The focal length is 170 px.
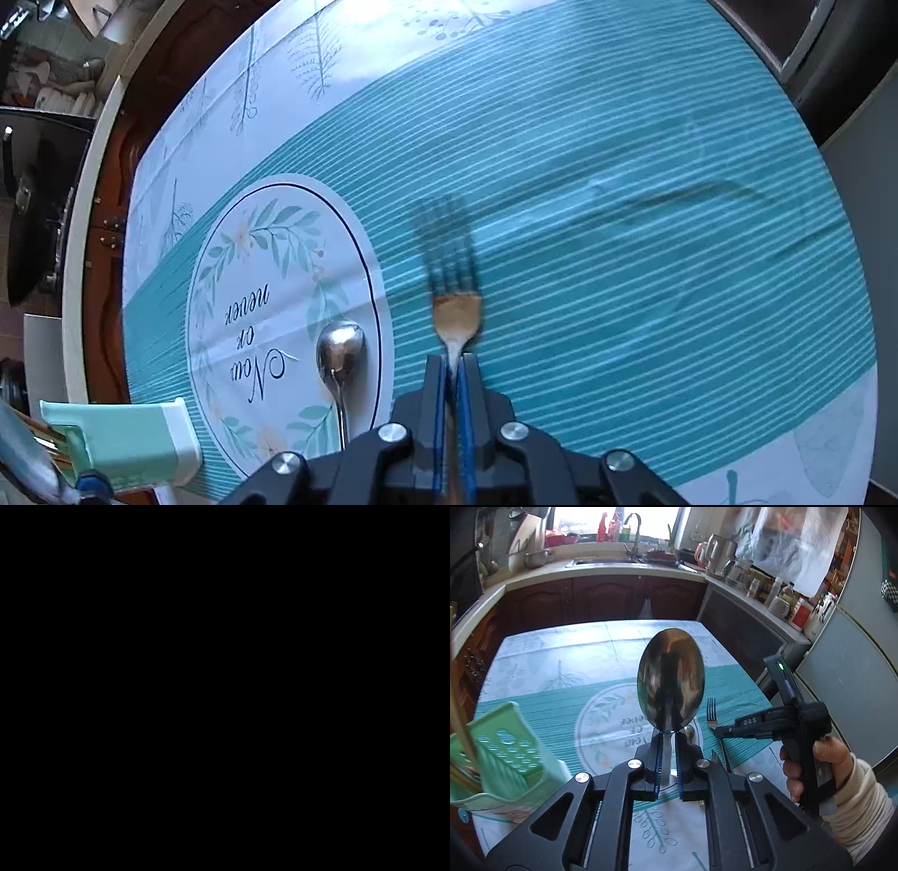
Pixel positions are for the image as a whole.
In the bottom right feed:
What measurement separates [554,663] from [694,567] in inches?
45.70

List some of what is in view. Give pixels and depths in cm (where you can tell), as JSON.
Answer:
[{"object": "caddy", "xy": [506, 759]}, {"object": "spoon", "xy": [671, 680], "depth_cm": 9.5}]

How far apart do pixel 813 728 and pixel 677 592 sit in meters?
0.964

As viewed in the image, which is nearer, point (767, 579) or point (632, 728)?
point (632, 728)

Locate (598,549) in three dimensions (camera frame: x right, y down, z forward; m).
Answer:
(-0.503, -0.973, 0.879)

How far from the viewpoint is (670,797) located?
0.204 m

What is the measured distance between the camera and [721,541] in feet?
2.493

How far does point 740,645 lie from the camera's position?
2.629 ft

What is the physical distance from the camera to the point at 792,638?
53.4 cm

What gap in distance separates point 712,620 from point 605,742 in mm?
912

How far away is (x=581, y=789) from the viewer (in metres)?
0.061

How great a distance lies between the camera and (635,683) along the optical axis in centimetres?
32.3

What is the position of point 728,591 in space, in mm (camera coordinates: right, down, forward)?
(314, -482, 763)

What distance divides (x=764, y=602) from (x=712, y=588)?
312 millimetres

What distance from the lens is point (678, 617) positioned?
1024 mm

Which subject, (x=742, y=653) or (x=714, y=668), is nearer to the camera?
(x=714, y=668)

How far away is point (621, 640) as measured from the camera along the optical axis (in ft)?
1.357

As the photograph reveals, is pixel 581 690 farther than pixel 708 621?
No
